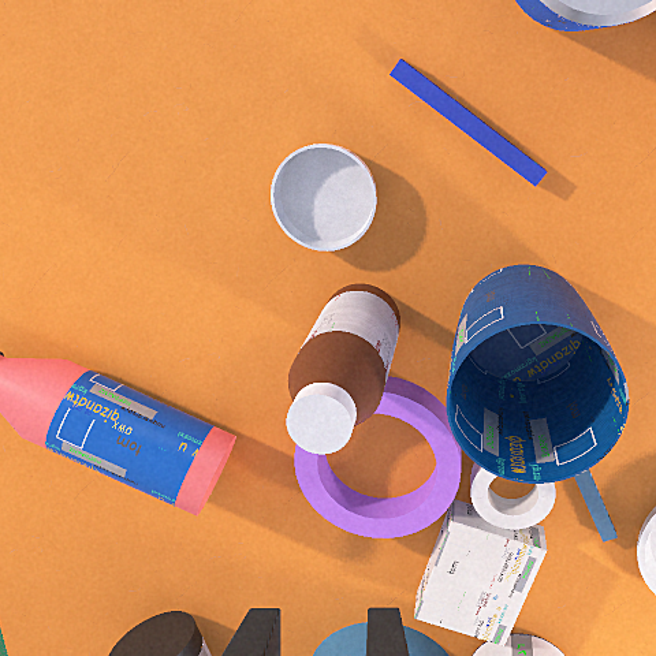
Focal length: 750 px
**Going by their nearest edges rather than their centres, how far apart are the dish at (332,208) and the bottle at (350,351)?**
About 1.0 inches

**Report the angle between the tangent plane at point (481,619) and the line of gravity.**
About 90°

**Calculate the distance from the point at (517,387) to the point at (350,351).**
About 5.4 inches

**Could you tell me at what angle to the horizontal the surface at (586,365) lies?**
About 86°

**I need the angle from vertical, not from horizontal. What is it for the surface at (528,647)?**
About 0°

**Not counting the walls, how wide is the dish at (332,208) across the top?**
About 2.3 inches

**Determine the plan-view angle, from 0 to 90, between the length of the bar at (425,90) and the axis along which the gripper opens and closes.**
About 36°

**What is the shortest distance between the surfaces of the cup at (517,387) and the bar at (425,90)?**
About 1.8 inches

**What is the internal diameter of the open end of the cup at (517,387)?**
About 3.2 inches

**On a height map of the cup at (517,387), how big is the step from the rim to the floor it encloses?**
About 4.3 inches

